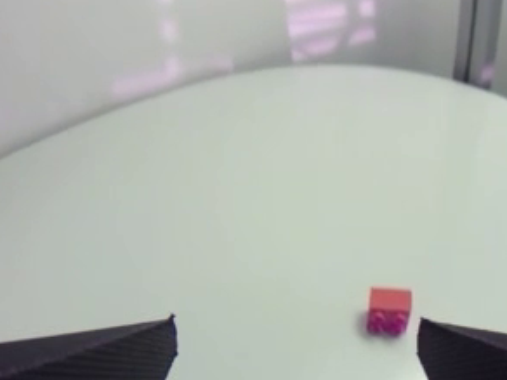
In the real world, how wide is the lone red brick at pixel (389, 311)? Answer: Around 3.2 cm.
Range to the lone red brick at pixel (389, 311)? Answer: Around 27.5 cm.
